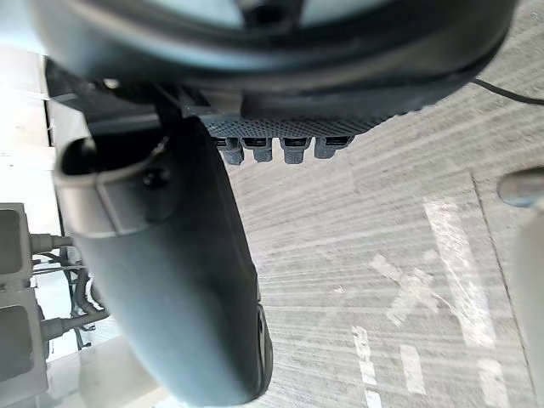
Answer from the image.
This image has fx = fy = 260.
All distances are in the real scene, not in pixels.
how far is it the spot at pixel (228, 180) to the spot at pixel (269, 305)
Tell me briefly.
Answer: roughly 0.903 m
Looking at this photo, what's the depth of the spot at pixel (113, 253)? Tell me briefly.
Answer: Estimated at 0.051 m.
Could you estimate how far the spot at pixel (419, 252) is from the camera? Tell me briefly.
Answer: It's roughly 0.583 m from the lens.
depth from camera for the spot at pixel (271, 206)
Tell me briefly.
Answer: About 0.853 m from the camera.
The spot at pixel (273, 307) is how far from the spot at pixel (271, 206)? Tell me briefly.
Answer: Close to 0.349 m.
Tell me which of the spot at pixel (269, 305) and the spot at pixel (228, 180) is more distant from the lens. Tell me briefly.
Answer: Farther: the spot at pixel (269, 305)
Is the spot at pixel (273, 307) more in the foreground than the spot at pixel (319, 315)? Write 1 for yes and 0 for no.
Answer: 0
